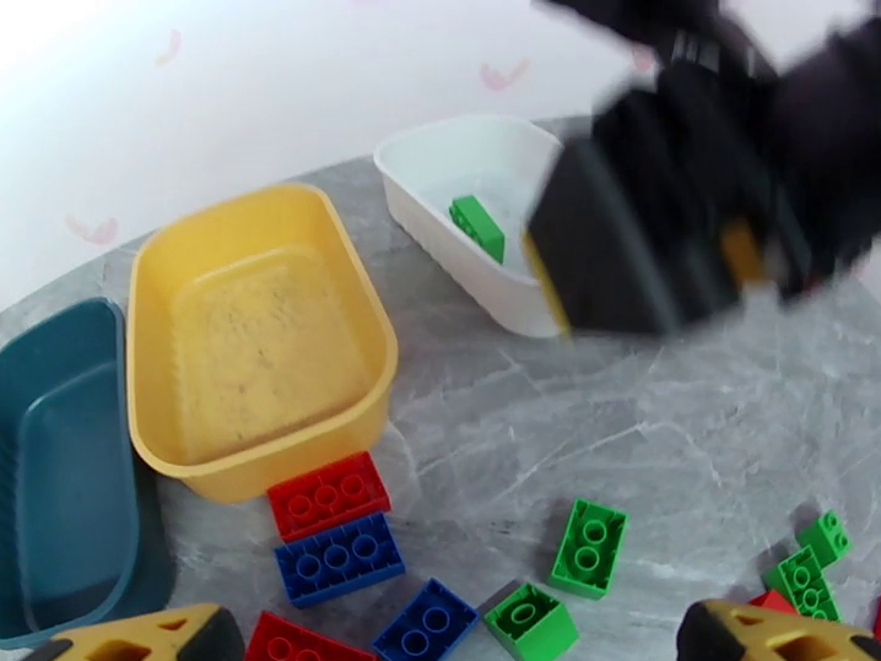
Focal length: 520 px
1. To push the dark teal tray at [61, 492] off the nearer of the photo's left and right edges, which side of it do I poke, left or right?
right
2. Would the yellow tray at [231, 475] have to move leftward in the picture to reach its centre?
no
3. Which side of the image centre has room free of the dark teal tray at [61, 492], right or left?
right
